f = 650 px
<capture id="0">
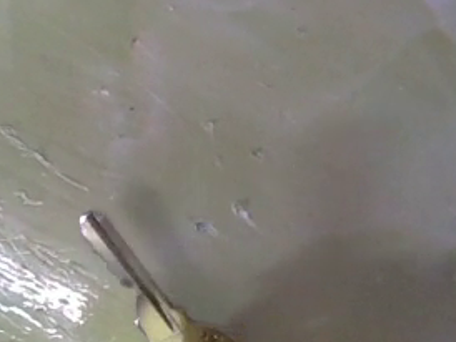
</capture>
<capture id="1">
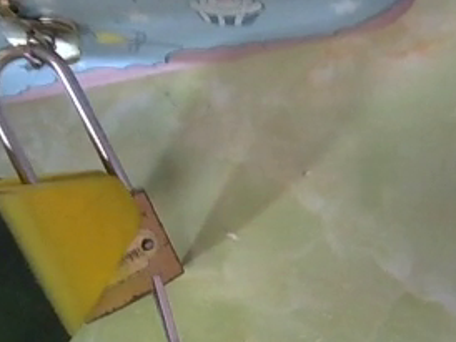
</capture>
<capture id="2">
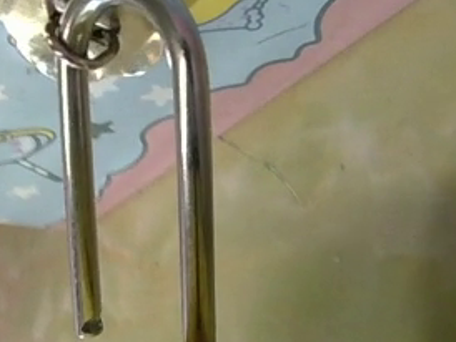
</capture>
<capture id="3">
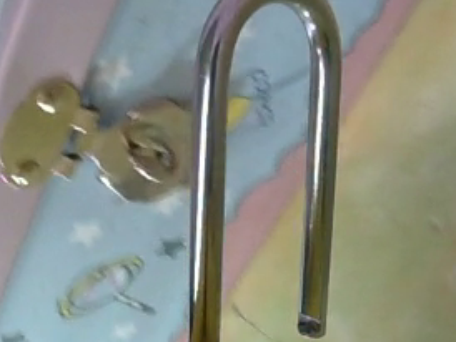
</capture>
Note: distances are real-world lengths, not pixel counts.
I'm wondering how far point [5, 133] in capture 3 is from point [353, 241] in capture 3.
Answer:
Roughly 2.9 in.
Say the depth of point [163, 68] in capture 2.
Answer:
Roughly 4.1 in.
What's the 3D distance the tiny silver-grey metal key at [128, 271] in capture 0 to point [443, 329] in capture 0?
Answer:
Roughly 1.9 in.
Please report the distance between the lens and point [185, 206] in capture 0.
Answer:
Roughly 3.8 in.
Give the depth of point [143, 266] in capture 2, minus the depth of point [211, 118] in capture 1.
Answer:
-1.6 in.
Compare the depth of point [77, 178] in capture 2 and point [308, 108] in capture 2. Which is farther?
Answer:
Point [308, 108] in capture 2.
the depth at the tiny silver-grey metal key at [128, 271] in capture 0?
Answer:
Roughly 3.9 in.
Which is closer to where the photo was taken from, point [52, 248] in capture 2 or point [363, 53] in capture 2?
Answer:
Point [363, 53] in capture 2.
